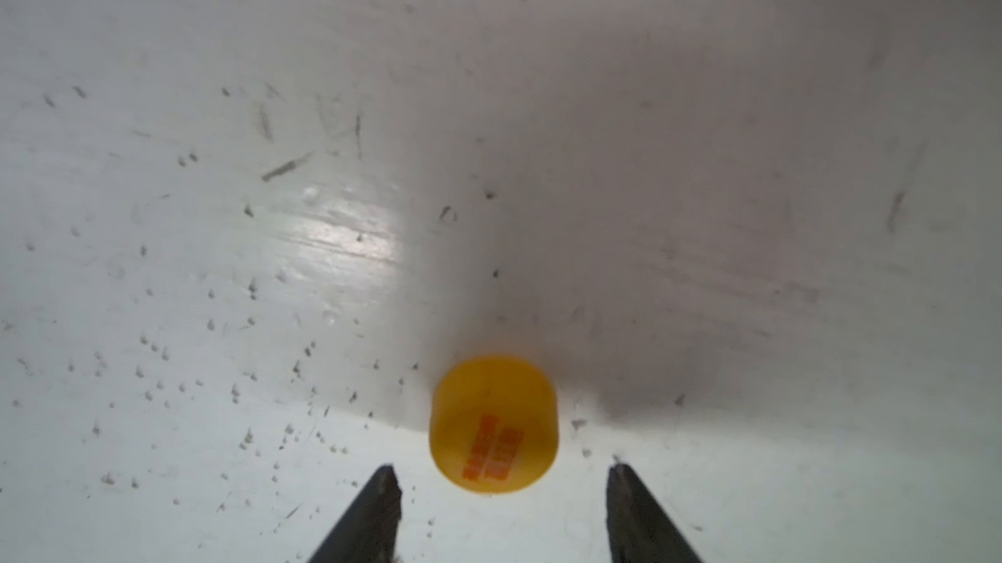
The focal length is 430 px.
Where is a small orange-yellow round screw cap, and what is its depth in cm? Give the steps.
Pixel: (492, 403)
Edges: (430, 424), (557, 424)
Span in the image = 557 - 430 = 127 px
Physical span ≈ 2.8 cm
Distance = focal length * physical span / span in the image = 430 * 2.8 / 127 = 9.5 cm
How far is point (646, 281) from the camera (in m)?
0.09
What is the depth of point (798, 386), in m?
0.10
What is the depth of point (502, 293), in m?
0.09
